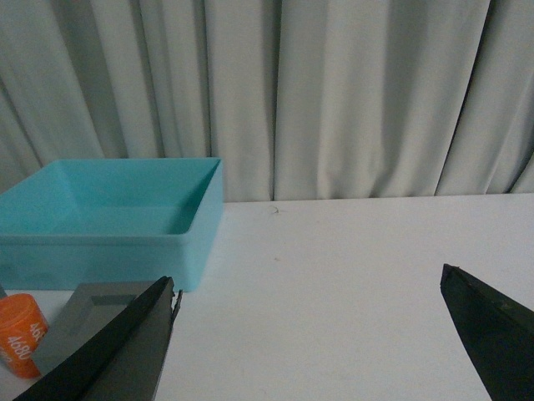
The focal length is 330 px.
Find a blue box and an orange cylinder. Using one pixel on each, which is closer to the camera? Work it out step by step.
Blue box: at (101, 220), depth ≈ 61.1 cm
Orange cylinder: at (22, 323), depth ≈ 32.3 cm
Depths: 32.3 < 61.1
Answer: orange cylinder
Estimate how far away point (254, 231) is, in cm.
57.4
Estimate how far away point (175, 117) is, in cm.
55.8
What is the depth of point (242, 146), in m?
0.596
